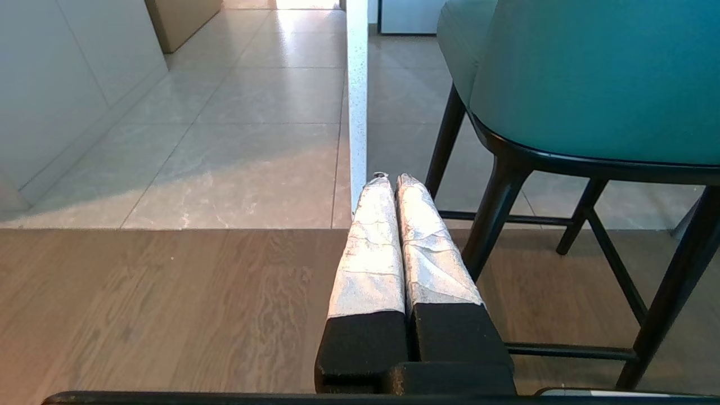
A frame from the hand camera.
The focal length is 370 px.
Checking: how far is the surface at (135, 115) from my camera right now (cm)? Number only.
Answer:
157.9
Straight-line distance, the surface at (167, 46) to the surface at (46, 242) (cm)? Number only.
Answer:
151.1
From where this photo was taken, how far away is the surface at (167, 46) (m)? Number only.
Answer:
2.100
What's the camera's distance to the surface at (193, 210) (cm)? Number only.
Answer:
112.1
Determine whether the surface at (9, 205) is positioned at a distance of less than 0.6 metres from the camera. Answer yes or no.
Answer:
no
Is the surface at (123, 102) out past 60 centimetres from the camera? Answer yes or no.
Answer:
yes
